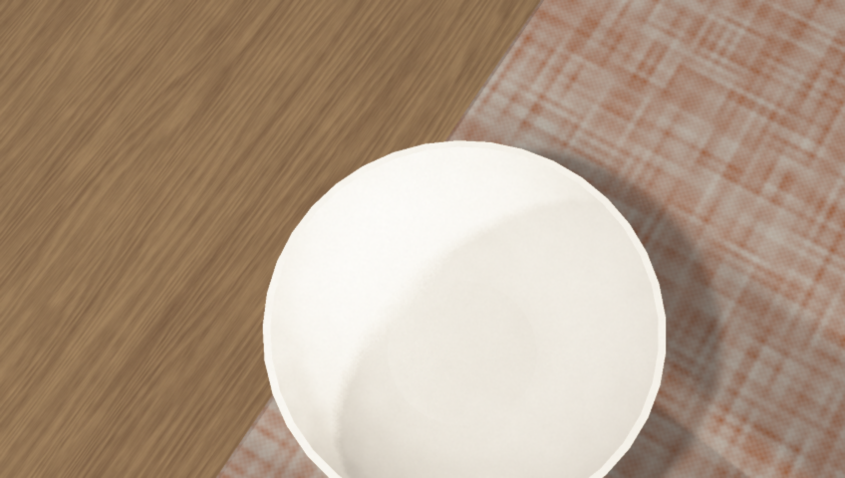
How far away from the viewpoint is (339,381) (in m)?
0.458

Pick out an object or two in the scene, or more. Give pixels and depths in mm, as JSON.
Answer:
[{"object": "bowl", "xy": [464, 321], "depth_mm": 477}]

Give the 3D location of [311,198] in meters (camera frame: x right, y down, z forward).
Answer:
(-0.132, -0.048, 1.268)

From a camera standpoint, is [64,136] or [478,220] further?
[64,136]

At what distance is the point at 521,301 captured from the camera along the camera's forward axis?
0.479 meters

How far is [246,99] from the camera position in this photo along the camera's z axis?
4.324ft

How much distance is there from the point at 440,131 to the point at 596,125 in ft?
2.583

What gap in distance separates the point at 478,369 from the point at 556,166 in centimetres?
9.5

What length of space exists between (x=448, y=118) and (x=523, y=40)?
2.532ft

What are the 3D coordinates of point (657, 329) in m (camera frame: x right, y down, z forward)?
(0.094, 0.036, 0.427)

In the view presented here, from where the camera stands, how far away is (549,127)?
51.5 cm

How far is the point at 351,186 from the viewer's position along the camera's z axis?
1.491 ft

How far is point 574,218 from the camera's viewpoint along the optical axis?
46.2 centimetres

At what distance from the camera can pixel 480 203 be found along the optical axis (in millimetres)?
477

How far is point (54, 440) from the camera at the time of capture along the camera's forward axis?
46.11 inches

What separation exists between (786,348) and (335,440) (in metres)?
0.204

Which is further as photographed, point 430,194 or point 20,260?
point 20,260

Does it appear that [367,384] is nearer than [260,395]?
Yes
